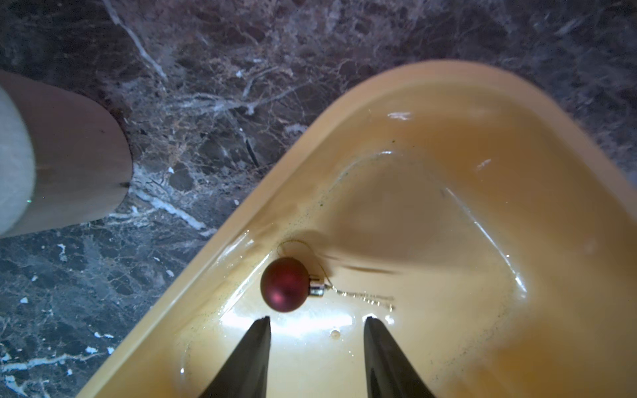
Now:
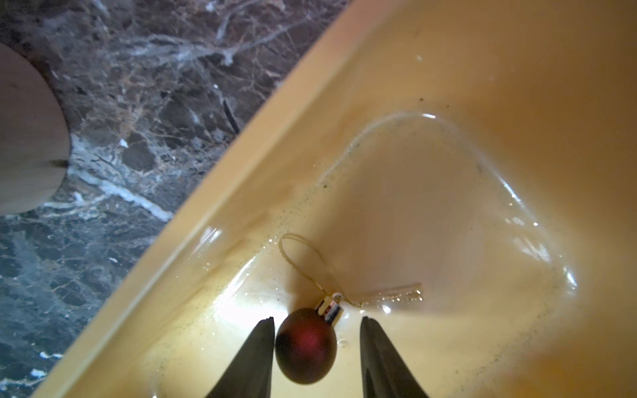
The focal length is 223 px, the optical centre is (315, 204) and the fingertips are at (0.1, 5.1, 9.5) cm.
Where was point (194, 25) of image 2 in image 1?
[227, 86]
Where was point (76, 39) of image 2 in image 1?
[143, 96]
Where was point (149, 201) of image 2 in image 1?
[187, 213]
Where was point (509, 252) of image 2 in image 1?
[472, 261]
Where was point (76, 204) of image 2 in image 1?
[133, 215]
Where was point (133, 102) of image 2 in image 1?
[180, 141]
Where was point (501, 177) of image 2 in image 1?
[460, 201]
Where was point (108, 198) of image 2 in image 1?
[156, 211]
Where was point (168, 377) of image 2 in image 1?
[193, 357]
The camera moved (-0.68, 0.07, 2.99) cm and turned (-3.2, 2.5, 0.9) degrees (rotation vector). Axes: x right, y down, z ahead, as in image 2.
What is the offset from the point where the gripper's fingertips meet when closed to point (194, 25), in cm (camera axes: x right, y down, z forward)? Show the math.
Same point in image 1: (227, 86)
Lens distortion: small
Corrected for the turn = (227, 86) rotated by (3.2, -2.5, -0.9) degrees = (210, 69)
Shift in y = 69 - 25 = 44 px
Pixels from centre = 69 - 204 = -135 px
Depth = (focal length * move down - pixels from centre * move ahead) / shift = (223 * 0.07 - (-135) * 2.99) / 44 = (15.61 - (-403.65)) / 44 = 419.26 / 44 = 9.5 cm
Right of the camera: about -5.2 cm
Down from the camera: about -7.2 cm
Offset = (right, down, depth) - fingertips = (-5.2, -7.2, 9.5) - (0.1, 5.1, 9.5) = (-5.3, -12.3, 0.0) cm
If I closed now, would that point be between the fingertips? no
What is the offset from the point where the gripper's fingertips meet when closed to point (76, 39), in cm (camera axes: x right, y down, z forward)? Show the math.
Same point in image 1: (143, 96)
Lens distortion: small
Corrected for the turn = (143, 96) rotated by (3.2, -2.5, -0.9) degrees = (119, 79)
Shift in x = 119 - 76 = 43 px
Pixels from centre = 119 - 315 = -196 px
Depth = (focal length * move right - pixels from centre * move ahead) / shift = (223 * (-0.68) - (-196) * 2.99) / 43 = (-151.64 - (-586.04)) / 43 = 434.4 / 43 = 10.1 cm
Right of the camera: about -10.8 cm
Down from the camera: about -7.0 cm
Offset = (right, down, depth) - fingertips = (-10.8, -7.0, 10.1) - (0.1, 5.1, 9.5) = (-10.9, -12.1, 0.6) cm
If I closed now, would that point be between the fingertips? no
